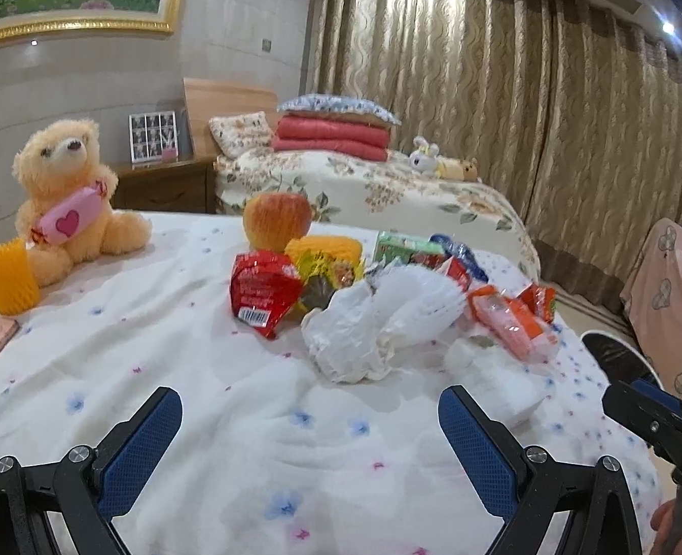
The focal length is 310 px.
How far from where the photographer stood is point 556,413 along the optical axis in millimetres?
202

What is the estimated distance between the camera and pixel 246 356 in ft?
0.73

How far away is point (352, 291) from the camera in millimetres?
207

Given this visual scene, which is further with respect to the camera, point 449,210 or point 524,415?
point 449,210

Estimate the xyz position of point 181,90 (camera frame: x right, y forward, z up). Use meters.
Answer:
(-0.830, 1.326, 1.047)

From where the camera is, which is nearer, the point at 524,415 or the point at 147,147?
the point at 524,415

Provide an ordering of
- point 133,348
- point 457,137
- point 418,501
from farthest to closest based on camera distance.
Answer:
1. point 457,137
2. point 133,348
3. point 418,501

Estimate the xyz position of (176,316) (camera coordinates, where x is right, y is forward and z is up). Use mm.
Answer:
(-145, 248, -33)

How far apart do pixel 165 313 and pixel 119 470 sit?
0.723 ft

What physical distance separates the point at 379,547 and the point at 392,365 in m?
0.14

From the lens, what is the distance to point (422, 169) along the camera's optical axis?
1381 mm

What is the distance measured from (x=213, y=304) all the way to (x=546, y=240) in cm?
219.2

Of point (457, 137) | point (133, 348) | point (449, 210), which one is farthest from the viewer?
point (457, 137)

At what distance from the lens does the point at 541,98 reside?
148.5cm

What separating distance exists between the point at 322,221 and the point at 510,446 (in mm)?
1160

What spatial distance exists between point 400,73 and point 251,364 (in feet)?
7.54

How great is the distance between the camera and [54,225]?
9.40 inches

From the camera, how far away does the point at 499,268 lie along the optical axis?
1.553ft

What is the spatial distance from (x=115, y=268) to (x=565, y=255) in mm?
2355

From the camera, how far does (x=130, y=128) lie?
3.476 feet

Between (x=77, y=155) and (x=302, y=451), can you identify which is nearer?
(x=302, y=451)

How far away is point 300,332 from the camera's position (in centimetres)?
25.6

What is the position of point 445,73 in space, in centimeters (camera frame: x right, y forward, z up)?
(75.6, 174.6, 140.1)
